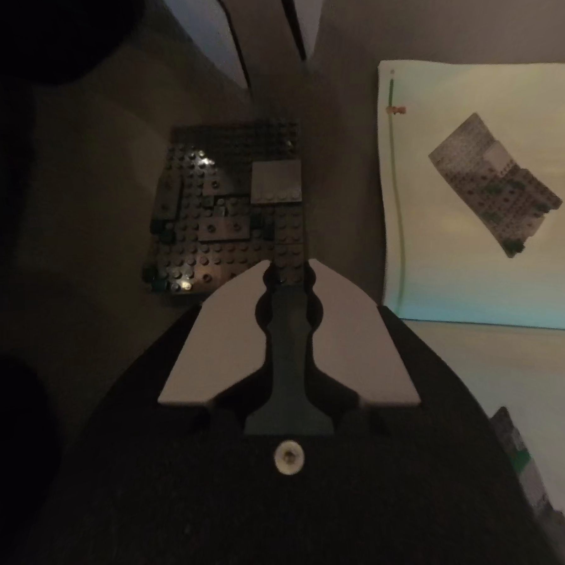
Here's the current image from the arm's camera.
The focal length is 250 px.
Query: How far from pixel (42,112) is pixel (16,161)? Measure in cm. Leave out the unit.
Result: 4.6
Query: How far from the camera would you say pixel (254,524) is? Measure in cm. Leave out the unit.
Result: 4.2
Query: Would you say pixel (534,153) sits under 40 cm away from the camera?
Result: Yes
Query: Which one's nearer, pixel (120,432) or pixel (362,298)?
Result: pixel (120,432)
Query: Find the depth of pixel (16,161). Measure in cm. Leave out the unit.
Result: 20.0
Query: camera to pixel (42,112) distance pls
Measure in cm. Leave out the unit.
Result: 20.7
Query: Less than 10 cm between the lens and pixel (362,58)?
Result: No
